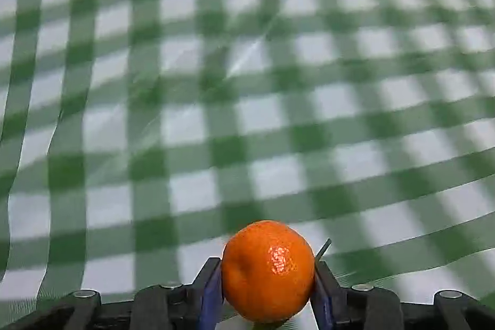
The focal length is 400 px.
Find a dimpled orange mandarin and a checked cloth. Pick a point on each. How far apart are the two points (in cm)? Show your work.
Dimpled orange mandarin: at (267, 262), depth ≈ 12.6 cm
Checked cloth: at (119, 41), depth ≈ 30.4 cm
Gap across the image ≈ 18.7 cm
Depth gap = 30.4 - 12.6 = 17.8 cm
Distance = √(gap across the image² + depth gap²) = √(18.7² + 17.8²) = 25.8 cm
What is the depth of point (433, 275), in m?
0.21
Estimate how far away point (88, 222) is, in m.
0.25
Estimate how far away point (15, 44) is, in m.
0.30
